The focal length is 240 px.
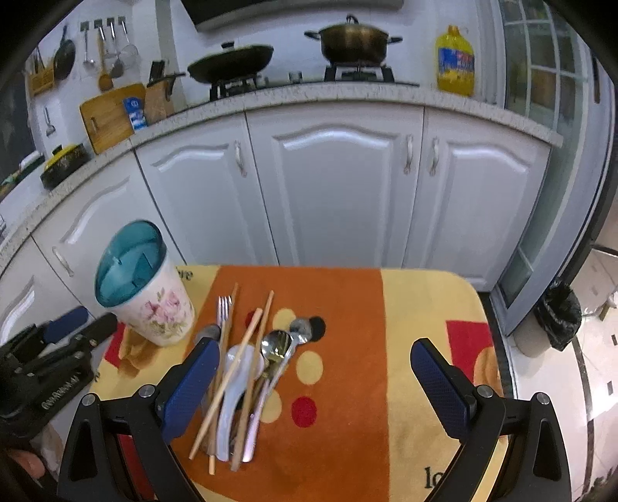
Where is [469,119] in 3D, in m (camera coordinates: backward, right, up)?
(-0.395, 0.388, 0.381)

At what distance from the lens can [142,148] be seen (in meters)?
0.565

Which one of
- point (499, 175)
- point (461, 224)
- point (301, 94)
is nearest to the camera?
point (301, 94)

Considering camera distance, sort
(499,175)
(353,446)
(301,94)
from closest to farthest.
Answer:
(353,446)
(301,94)
(499,175)

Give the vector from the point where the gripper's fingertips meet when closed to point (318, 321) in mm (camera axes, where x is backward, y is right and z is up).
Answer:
(-169, 8, -24)

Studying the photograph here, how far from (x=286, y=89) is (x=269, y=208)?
37.1 centimetres

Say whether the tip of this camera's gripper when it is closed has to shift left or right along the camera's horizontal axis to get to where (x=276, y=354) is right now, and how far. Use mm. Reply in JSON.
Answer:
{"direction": "left", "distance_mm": 41}

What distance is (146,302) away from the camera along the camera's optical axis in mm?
219

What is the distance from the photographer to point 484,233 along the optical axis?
2.051 ft

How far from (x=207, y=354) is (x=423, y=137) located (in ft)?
2.023

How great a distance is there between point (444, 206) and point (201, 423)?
737mm

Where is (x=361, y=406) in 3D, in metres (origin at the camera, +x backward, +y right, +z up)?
(-0.217, 0.052, -0.138)

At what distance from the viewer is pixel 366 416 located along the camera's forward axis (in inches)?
8.24

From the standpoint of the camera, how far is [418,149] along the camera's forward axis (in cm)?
49.5

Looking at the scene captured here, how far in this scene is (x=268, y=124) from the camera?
511 millimetres

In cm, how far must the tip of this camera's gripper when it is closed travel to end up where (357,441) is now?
15.0

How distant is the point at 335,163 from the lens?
57.0cm

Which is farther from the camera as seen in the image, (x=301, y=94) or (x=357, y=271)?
(x=301, y=94)

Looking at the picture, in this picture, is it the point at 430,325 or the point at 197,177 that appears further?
the point at 197,177

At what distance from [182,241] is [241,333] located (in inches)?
29.90

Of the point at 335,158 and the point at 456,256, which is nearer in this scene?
the point at 335,158

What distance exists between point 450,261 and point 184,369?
2.809 feet

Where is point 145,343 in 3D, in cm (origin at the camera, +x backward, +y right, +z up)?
(-28.9, -25.5, -10.7)

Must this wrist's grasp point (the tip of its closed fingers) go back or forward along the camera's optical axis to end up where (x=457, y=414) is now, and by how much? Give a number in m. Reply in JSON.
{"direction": "back", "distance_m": 0.068}

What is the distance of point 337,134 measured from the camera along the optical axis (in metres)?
0.510

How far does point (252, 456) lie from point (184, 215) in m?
0.819

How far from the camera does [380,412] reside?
8.24 inches
